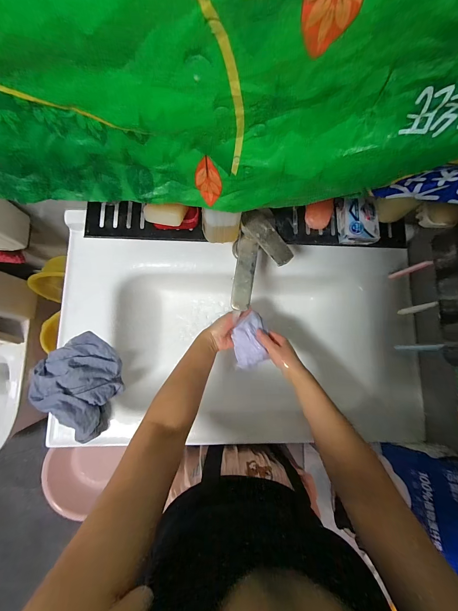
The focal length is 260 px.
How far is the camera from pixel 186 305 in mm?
727

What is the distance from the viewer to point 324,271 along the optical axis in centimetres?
70.4

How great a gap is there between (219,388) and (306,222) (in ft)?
1.321

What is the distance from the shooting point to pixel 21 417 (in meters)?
1.011

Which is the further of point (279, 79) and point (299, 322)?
point (299, 322)

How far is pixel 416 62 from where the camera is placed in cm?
14.3

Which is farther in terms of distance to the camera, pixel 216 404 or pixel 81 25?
pixel 216 404

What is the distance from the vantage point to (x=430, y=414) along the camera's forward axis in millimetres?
574

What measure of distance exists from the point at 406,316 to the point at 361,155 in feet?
1.770

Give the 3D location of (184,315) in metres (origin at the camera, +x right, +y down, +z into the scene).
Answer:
(-0.124, 0.028, 0.728)

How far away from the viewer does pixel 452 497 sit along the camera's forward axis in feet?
1.462

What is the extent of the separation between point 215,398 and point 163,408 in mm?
223

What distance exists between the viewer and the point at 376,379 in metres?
0.647

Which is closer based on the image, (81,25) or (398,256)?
(81,25)

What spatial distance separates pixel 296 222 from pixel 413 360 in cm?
43.0

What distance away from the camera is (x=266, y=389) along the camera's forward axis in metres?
0.605

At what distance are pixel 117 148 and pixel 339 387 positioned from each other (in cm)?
69.7

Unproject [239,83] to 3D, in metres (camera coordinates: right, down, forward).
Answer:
(0.006, -0.127, 0.149)

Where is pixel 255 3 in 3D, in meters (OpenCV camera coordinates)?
(0.011, -0.129, 0.112)

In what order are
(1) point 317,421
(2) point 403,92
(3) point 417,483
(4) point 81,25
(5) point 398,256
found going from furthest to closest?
(5) point 398,256, (3) point 417,483, (1) point 317,421, (2) point 403,92, (4) point 81,25

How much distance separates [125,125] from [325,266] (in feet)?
2.016

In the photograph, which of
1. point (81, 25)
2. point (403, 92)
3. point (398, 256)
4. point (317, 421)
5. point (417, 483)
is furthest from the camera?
point (398, 256)

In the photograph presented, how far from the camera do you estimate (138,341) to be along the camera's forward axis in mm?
660
